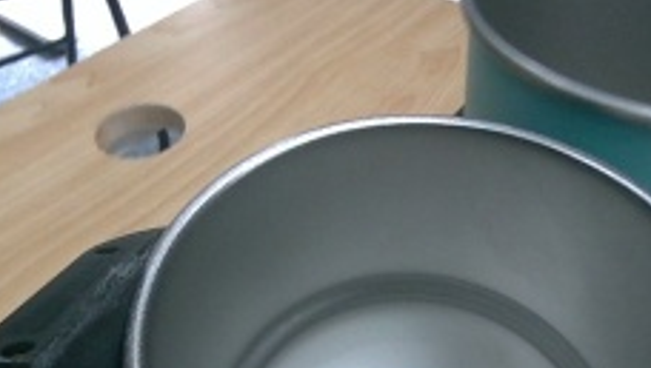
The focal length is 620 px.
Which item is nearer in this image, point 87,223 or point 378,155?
point 378,155

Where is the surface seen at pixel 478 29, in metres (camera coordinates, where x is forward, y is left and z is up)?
(0.131, -0.032, 0.032)

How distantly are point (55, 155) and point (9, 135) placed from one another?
3.6 cm

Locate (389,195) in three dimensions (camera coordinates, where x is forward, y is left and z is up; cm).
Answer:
(9.6, -1.0, -0.2)

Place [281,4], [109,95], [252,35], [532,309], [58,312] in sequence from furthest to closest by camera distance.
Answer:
[281,4] > [252,35] > [109,95] > [532,309] > [58,312]

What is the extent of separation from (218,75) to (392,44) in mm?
120

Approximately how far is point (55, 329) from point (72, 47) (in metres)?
1.40

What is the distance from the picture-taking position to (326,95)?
1.281 feet

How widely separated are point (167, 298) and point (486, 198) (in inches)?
1.94

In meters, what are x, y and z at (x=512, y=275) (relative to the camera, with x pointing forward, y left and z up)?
(0.099, -0.031, -0.015)

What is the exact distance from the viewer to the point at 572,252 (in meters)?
0.09

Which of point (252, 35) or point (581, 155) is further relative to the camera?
point (252, 35)

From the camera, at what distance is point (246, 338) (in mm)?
96

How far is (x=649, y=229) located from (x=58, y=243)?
0.28m

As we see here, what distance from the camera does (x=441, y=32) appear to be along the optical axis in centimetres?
44.5

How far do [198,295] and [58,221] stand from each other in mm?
258

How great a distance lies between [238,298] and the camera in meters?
0.09

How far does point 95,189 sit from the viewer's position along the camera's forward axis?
331mm

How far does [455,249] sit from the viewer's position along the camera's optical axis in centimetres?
10.1

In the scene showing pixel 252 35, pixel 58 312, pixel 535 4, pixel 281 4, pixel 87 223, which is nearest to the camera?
pixel 58 312

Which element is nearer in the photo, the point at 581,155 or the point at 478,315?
the point at 581,155

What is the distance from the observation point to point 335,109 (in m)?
0.38

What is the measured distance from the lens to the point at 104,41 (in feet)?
4.91
